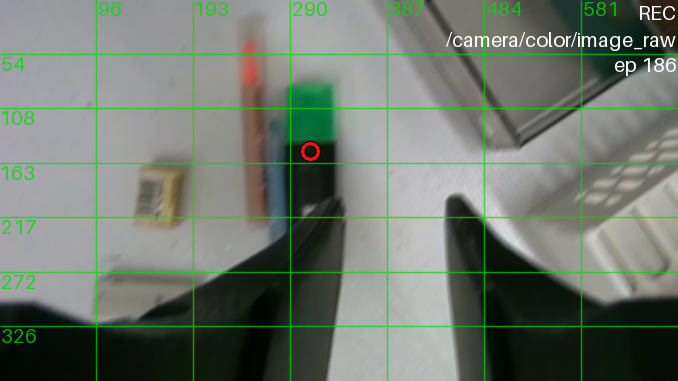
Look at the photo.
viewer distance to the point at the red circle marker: 29 centimetres
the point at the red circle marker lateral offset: left: 5 centimetres
